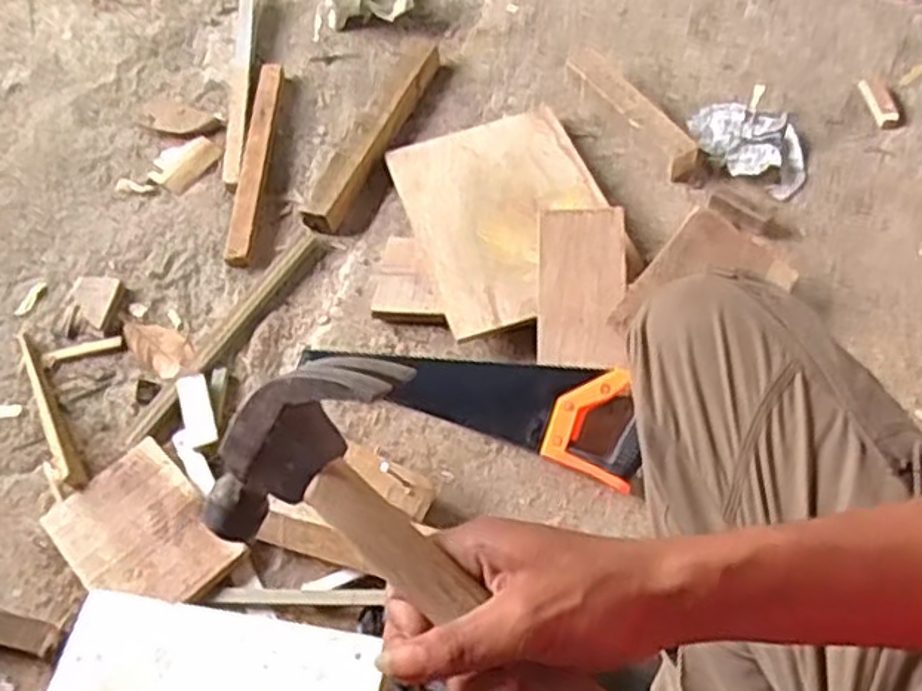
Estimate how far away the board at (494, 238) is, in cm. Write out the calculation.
Edges: (460, 130), (532, 320)
True size: about 25.7 cm
Size in pixels = sqrt((532 - 460)^2 + (320 - 130)^2) = 203 px
Focal length: about 890 px
Depth = focal length * true size / size in pixels = 890 * 25.7 / 203 = 112.7 cm
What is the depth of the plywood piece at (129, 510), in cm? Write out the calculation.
Edges: (95, 476), (199, 600)
True size: about 17.0 cm
Size in pixels = sqrt((199 - 95)^2 + (600 - 476)^2) = 162 px
Depth = focal length * true size / size in pixels = 890 * 17.0 / 162 = 93.4 cm
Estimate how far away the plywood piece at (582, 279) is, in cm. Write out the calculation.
Edges: (584, 209), (581, 368)
True size: about 18.0 cm
Size in pixels = sqrt((584 - 581)^2 + (368 - 209)^2) = 159 px
Depth = focal length * true size / size in pixels = 890 * 18.0 / 159 = 100.8 cm
